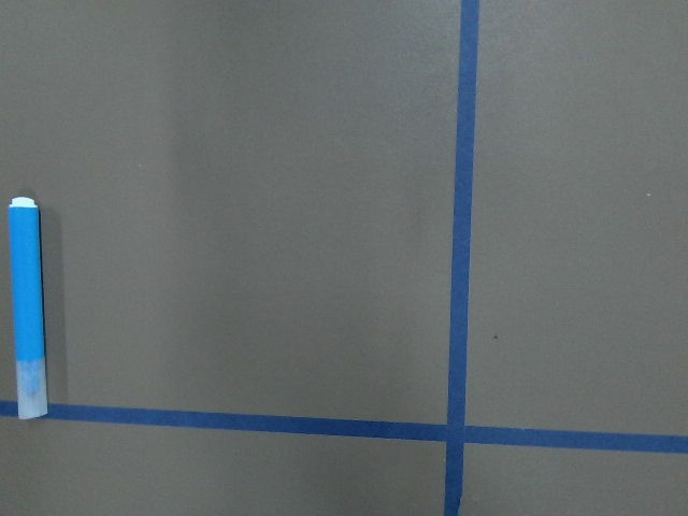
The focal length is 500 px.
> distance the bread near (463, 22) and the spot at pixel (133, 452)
no bread visible
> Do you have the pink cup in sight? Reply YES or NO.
NO
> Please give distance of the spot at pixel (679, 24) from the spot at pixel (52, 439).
0.442 meters
